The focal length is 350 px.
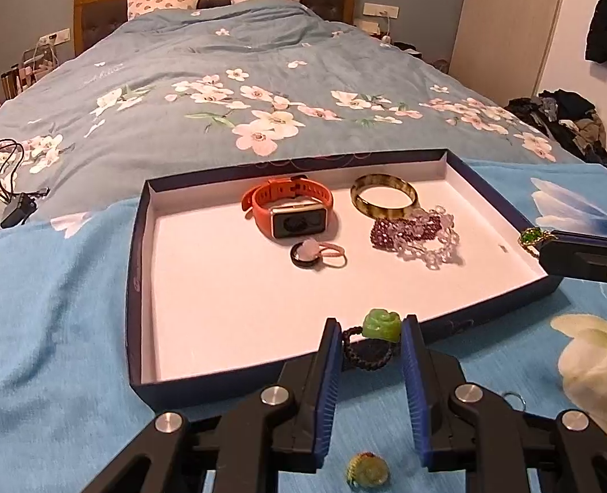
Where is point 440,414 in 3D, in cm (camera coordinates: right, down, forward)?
(3.1, 4.0, 7.2)

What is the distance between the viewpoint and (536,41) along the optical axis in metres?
1.457

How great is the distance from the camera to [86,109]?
0.701m

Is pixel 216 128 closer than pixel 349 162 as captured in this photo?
No

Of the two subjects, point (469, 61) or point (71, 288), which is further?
point (469, 61)

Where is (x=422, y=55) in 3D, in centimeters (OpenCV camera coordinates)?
(83.5, -143.3, 225.8)

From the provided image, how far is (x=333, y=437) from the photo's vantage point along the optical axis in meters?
0.161

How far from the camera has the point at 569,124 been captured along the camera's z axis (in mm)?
1213

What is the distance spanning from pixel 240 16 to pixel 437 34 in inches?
59.38

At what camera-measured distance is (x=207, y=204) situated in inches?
11.82

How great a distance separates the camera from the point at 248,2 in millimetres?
1552

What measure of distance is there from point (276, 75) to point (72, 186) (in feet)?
2.144

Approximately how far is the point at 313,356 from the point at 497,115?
0.961m

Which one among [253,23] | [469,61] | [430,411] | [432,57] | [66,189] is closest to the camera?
[430,411]

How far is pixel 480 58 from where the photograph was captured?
196.6 cm

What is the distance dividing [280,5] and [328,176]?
5.746ft

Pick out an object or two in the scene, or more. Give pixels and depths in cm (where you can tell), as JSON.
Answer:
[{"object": "blue blanket", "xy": [50, 327]}, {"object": "tray", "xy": [136, 270], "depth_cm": 21.0}, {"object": "dark cord bracelet", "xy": [370, 354]}, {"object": "green rose bead", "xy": [381, 325], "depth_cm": 12.4}, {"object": "loose yellow-green ring", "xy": [367, 470]}]

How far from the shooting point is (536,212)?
0.314 metres
